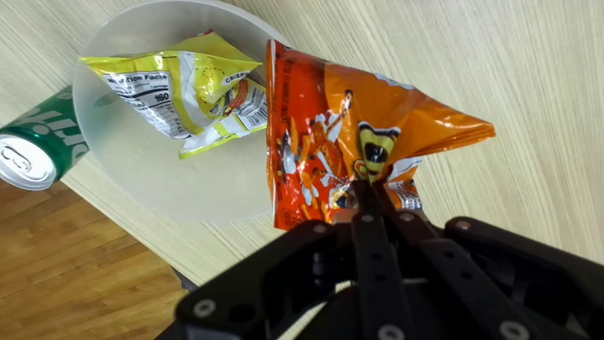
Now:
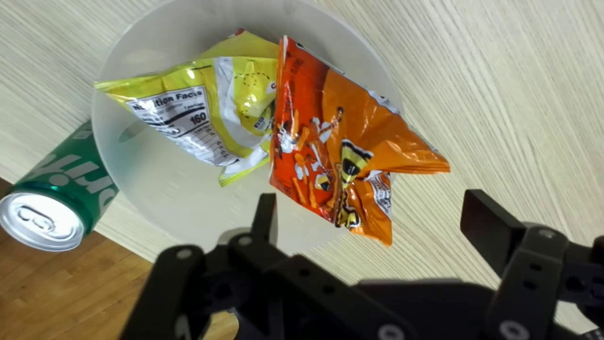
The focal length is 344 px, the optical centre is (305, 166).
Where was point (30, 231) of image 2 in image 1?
[9, 168]
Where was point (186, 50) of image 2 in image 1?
[163, 39]
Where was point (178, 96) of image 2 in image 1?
[146, 77]
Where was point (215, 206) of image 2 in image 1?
[171, 174]
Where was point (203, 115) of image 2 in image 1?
[166, 95]
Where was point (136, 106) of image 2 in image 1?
[110, 79]
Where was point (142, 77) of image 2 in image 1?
[118, 57]
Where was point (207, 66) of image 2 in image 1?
[173, 57]
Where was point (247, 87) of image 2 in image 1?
[205, 78]
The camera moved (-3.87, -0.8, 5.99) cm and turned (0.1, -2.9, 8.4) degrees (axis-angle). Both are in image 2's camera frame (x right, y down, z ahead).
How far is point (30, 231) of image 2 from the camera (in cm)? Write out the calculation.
In image 1: (9, 168)
Lens distortion: small
Without the rotation = (9, 168) rotated by (-0.1, 2.9, -8.4) degrees = (41, 209)
Shift in y = 209 - 231 = -22 px
Pixels from centre = 209 - 166 = 43 px
Depth = (focal length · move down - pixels from centre · move ahead) / shift = (344 · (-0.8) - 43 · 5.99) / (-22) = (-275.2 - 257.57) / (-22) = -532.77 / (-22) = 24.2 cm
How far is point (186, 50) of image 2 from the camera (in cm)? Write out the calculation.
In image 1: (163, 39)
Lens distortion: small
Without the rotation = (163, 39) rotated by (-0.1, 2.9, -8.4) degrees = (167, 63)
Shift in x = 167 - 186 = -19 px
Pixels from centre = 167 - 305 = -138 px
Depth = (focal length · move right - pixels from centre · move ahead) / shift = (344 · (-3.87) - (-138) · 5.99) / (-19) = (-1331.28 - (-826.62)) / (-19) = -504.66 / (-19) = 26.6 cm
